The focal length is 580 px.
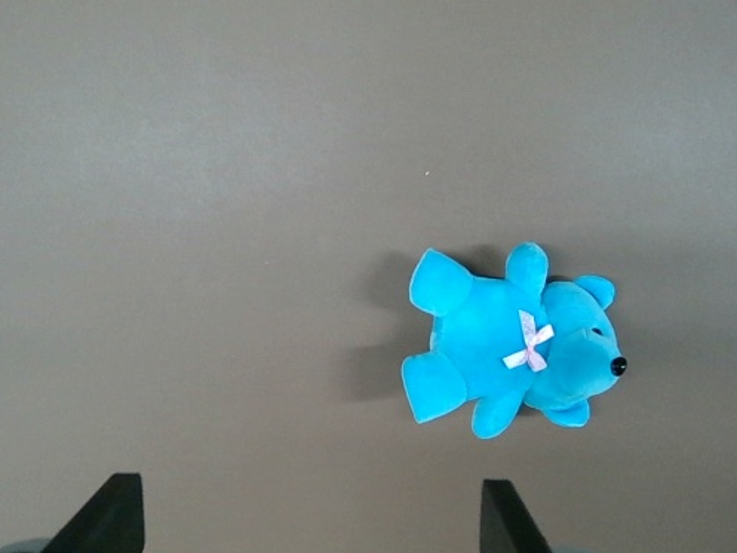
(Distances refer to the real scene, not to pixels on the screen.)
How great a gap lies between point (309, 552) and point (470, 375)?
11.10 inches

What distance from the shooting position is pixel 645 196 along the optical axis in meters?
0.54

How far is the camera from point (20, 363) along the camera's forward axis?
1.853 ft

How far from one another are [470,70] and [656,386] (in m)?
0.35

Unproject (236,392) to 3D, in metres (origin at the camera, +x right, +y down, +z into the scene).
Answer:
(-0.133, 0.116, 0.569)

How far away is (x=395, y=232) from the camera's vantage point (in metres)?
0.54

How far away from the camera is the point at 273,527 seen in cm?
59.2

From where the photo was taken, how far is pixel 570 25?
51.4cm

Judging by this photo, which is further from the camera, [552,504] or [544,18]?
[552,504]

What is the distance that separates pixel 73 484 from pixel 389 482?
337 millimetres

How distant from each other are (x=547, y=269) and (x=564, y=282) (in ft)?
0.07

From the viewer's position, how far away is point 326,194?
0.54 meters

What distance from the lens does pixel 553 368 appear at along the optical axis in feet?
1.62

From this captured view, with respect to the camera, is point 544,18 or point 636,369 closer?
point 544,18

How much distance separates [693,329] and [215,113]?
49.2 cm

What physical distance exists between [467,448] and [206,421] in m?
0.27

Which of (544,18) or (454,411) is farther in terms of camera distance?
(454,411)

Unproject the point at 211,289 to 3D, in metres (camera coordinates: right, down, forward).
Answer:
(-0.152, 0.013, 0.552)

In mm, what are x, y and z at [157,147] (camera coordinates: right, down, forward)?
(-196, -120, 531)

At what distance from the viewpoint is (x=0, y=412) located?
0.57 metres

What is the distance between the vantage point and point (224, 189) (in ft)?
1.76
